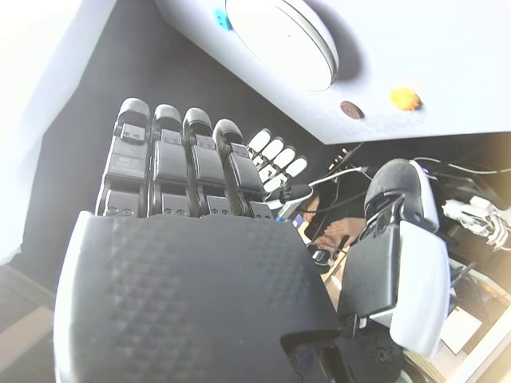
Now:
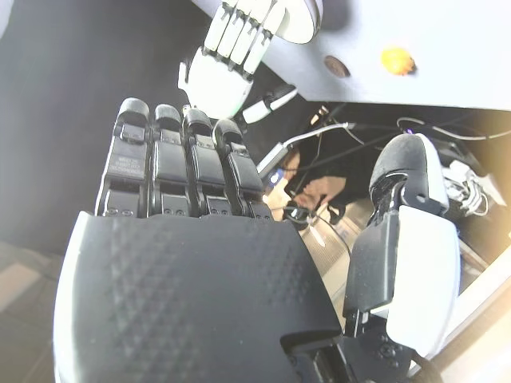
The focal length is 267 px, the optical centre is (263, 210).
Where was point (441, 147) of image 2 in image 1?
[460, 184]
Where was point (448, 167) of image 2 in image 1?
[468, 202]
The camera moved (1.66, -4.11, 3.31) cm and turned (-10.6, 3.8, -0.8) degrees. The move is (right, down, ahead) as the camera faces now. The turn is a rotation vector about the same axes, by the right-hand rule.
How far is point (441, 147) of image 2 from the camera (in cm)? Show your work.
Match in image 1: (460, 184)
Lens distortion: small
Corrected for the turn = (460, 184) rotated by (10.6, -3.8, 0.8) degrees = (441, 138)
Disparity in y = 138 - 147 = -9 px, too small to triangulate
Estimated depth: about 91.6 cm
